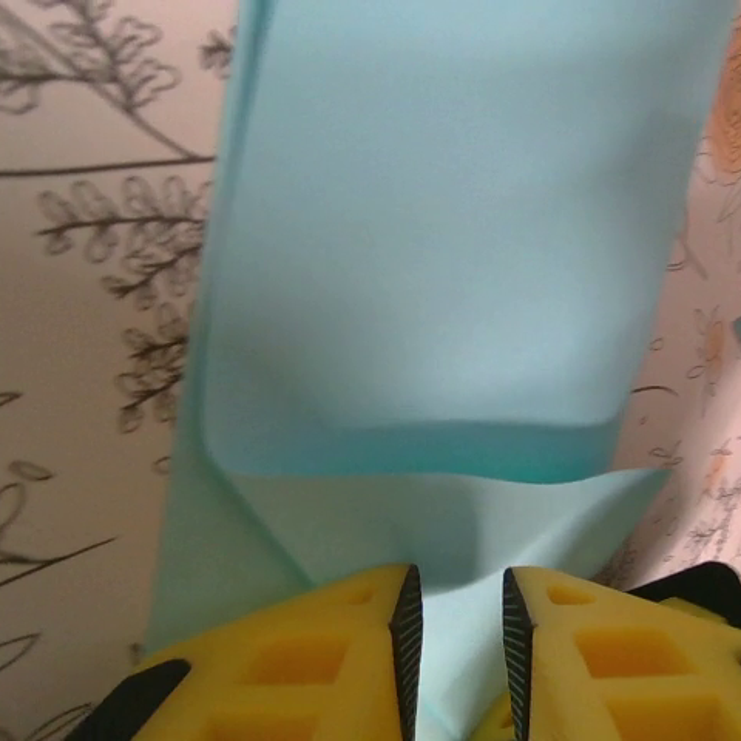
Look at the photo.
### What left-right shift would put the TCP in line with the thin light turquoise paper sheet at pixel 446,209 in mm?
Probably 3 mm left.

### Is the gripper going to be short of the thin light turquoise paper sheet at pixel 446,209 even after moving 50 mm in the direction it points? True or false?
false

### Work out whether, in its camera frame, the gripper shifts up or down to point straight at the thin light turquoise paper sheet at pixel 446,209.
In the picture, up.

